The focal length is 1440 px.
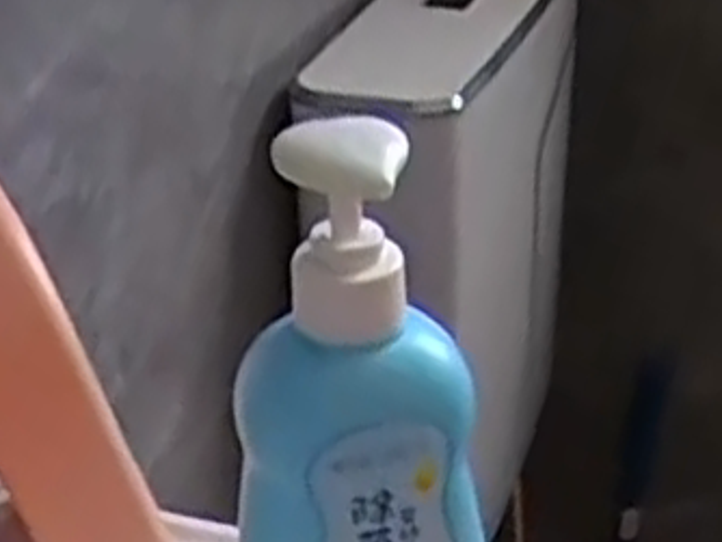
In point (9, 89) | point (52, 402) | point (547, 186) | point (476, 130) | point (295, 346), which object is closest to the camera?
point (295, 346)

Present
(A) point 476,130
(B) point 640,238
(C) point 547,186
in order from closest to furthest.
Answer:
1. (A) point 476,130
2. (C) point 547,186
3. (B) point 640,238

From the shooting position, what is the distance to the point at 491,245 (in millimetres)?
1069

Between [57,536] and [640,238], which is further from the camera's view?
[640,238]

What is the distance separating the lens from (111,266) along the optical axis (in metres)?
0.65

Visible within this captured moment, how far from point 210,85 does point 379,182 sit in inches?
15.22

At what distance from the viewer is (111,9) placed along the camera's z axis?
615mm

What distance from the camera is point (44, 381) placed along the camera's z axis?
0.44 metres

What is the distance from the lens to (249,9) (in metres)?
0.77

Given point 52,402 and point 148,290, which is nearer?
point 52,402

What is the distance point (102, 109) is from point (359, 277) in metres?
0.28

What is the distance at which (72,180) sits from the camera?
2.009ft

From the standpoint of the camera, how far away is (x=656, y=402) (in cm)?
148.3

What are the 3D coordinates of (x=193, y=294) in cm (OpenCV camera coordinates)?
(-8.3, 1.2, 71.6)

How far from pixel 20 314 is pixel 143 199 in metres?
0.24

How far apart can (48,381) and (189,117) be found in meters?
0.29

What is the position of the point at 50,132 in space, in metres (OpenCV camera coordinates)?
(-0.125, -0.056, 0.592)

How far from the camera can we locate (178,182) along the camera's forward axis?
69.5 centimetres

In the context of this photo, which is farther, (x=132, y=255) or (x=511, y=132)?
(x=511, y=132)

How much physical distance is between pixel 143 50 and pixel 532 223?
466mm

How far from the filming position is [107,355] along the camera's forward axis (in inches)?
26.26

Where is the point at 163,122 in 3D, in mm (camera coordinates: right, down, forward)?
(-92, -69, 677)

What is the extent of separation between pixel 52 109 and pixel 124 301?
4.28 inches
